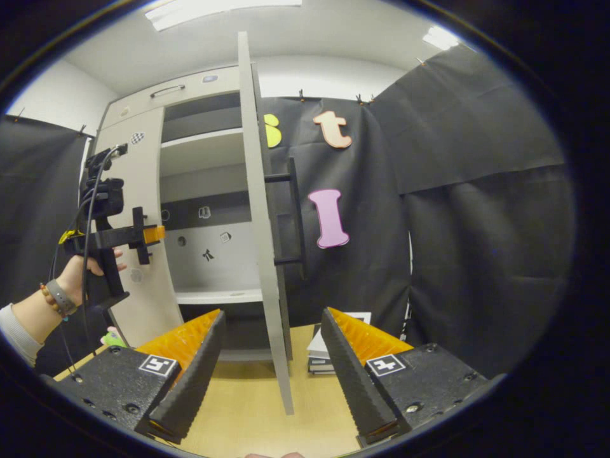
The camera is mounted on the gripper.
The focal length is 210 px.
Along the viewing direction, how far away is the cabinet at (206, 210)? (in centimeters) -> About 26.5 centimeters
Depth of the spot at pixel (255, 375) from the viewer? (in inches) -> About 7.5 inches
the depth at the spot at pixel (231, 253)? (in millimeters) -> About 272 millimeters
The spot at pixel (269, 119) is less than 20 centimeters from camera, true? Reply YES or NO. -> NO
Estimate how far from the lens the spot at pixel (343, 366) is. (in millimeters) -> About 85 millimeters
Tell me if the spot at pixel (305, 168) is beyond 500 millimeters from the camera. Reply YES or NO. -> NO
